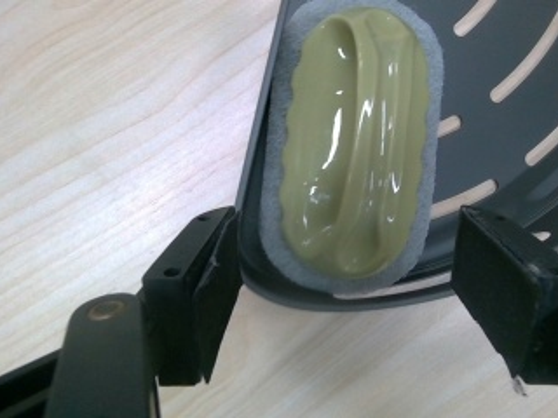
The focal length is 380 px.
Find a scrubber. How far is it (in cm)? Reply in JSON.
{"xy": [353, 145], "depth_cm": 14.9}
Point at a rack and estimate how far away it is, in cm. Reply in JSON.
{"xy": [551, 105], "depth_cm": 20.9}
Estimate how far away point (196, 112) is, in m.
0.184
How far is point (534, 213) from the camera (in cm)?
20.9
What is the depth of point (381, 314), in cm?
20.2
